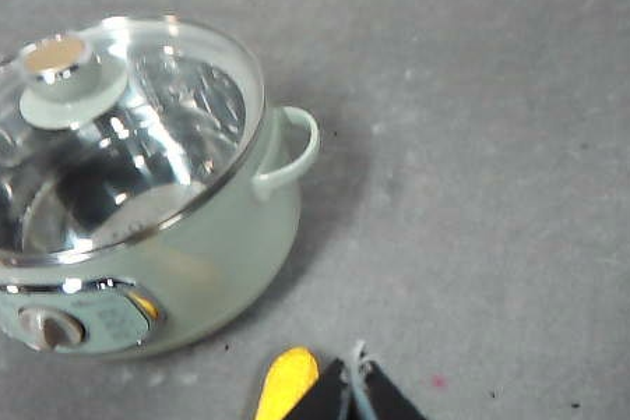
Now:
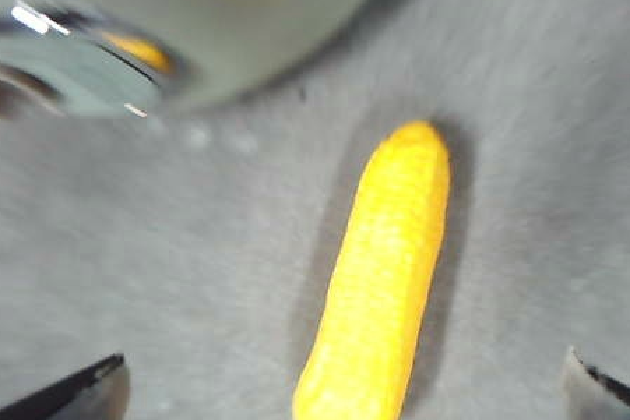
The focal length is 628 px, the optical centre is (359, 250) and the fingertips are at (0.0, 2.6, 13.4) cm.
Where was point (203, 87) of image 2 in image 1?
[172, 334]
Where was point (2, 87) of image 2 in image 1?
[54, 327]
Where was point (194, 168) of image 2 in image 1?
[153, 398]
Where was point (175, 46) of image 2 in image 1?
[163, 305]
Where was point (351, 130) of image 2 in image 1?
[257, 363]
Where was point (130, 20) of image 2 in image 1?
[145, 285]
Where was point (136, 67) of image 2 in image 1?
[142, 313]
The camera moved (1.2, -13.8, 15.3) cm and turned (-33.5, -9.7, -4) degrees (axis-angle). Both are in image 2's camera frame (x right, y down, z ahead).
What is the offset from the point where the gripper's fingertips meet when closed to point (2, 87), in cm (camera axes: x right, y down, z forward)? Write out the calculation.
Match in image 1: (54, 327)
Lens distortion: small
Corrected for the turn = (54, 327) rotated by (33.5, 9.7, 4) degrees = (161, -76)
Disparity in y = -76 - 87 = -163 px
Pixels from centre = -76 - 250 = -326 px
Depth = (focal length * move down - pixels from centre * move ahead) / disparity = (628 * (-13.8) - (-326) * 15.3) / (-163) = (-8666.4 - (-4987.8)) / (-163) = -3678.6 / (-163) = 22.6 cm
Right of the camera: about -12.7 cm
Down from the camera: about -5.8 cm
From the fingertips = (right, down, depth) - fingertips = (-12.7, -5.8, 22.6) - (0.0, 2.6, 13.4) = (-12.7, -8.4, 9.2) cm
Would closing now pinch that exact spot? no
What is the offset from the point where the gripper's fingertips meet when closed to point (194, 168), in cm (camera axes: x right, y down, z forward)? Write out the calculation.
Match in image 1: (153, 398)
Lens distortion: small
Corrected for the turn = (153, 398) rotated by (33.5, 9.7, 4) degrees = (266, 8)
Disparity in y = 8 - 168 = -160 px
Pixels from centre = 8 - 250 = -242 px
Depth = (focal length * move down - pixels from centre * move ahead) / disparity = (628 * (-13.8) - (-242) * 15.3) / (-160) = (-8666.4 - (-3702.6)) / (-160) = -4963.8 / (-160) = 31.0 cm
Right of the camera = (x - centre x) * depth / focal length = (194 - 359) * 31.0 / 628 = -8.1 cm
Down from the camera = (y - centre y) * depth / focal length = (168 - 250) * 31.0 / 628 = -4.0 cm
From the fingertips = (right, down, depth) - fingertips = (-8.1, -4.0, 31.0) - (0.0, 2.6, 13.4) = (-8.1, -6.6, 17.6) cm
Would closing now pinch that exact spot? no
